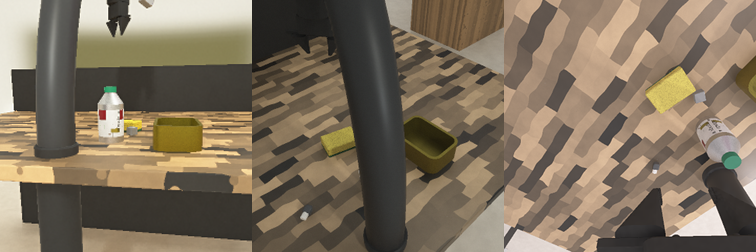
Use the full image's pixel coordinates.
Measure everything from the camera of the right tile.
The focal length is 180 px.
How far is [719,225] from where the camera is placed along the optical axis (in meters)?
1.60

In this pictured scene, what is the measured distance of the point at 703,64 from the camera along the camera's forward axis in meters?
0.36

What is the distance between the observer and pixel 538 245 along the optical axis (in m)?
1.92

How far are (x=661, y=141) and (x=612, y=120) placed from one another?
13.4cm

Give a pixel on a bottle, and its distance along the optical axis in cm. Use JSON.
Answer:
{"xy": [719, 141], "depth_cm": 32.4}

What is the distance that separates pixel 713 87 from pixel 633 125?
0.663 ft

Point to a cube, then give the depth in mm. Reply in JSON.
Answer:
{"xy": [698, 96], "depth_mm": 366}

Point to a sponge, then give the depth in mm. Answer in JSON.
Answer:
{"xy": [669, 89], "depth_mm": 356}

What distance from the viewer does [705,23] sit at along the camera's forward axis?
32.4cm

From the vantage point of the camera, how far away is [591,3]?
1.072ft

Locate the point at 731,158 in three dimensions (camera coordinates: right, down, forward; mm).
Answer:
(178, 57, 299)

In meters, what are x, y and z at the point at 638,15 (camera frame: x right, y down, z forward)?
(0.016, -0.205, 0.329)

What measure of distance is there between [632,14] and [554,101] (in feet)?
0.83

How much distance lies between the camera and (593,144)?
1.541 ft

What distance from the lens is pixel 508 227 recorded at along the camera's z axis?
1.81m

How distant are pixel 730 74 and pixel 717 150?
166mm

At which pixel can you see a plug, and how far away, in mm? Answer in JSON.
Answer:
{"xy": [655, 167], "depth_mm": 472}

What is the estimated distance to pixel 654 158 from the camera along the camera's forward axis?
0.48 m

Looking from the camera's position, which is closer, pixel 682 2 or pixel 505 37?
pixel 682 2
